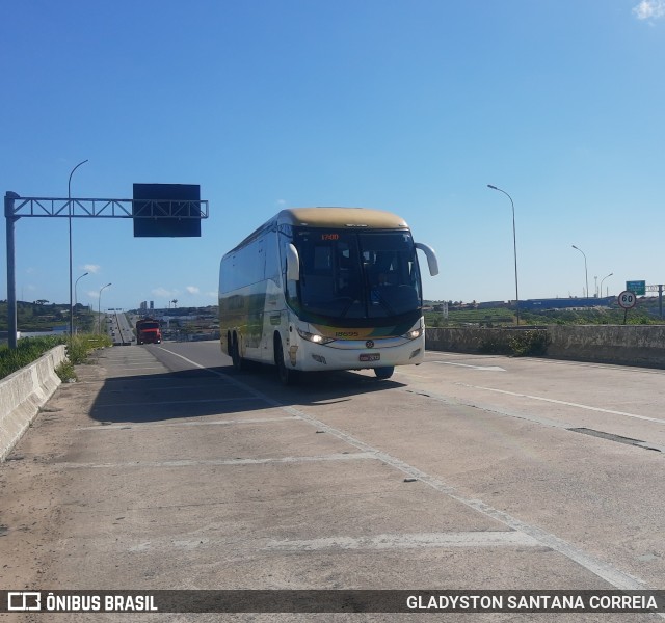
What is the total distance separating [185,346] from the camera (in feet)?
171

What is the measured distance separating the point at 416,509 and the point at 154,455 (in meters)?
4.17

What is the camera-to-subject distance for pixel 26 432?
38.9 feet

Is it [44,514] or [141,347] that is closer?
[44,514]

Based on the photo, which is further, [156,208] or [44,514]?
[156,208]

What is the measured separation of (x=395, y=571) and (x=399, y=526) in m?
0.99

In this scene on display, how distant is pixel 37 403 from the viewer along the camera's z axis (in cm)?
1453

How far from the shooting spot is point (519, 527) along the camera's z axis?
5898mm

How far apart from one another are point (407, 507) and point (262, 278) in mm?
12256

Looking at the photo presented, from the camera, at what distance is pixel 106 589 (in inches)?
194

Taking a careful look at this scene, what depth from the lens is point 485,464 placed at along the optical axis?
27.0 feet

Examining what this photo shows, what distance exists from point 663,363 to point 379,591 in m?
16.3

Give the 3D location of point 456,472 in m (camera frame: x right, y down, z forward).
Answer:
(1.26, 1.64, 7.89)

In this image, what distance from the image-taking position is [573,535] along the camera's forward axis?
224 inches

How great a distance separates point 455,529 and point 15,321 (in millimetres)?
28336

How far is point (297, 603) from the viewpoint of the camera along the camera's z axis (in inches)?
181

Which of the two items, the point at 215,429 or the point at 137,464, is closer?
the point at 137,464

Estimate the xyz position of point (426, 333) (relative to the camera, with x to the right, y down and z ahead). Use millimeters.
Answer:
(3823, 908, 31609)

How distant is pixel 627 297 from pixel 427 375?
8.94 m

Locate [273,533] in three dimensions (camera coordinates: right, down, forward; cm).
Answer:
(-45, 172, 602)

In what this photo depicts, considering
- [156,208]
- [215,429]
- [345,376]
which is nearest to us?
[215,429]

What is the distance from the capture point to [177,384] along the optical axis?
19.2 meters

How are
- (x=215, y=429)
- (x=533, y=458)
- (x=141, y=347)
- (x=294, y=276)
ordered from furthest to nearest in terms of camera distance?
(x=141, y=347) > (x=294, y=276) > (x=215, y=429) > (x=533, y=458)
